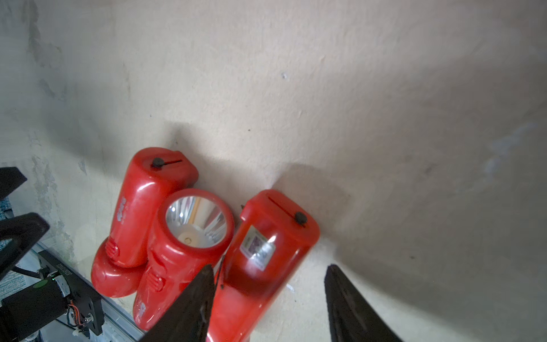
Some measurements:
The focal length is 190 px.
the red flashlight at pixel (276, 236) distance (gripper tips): 2.5 centimeters
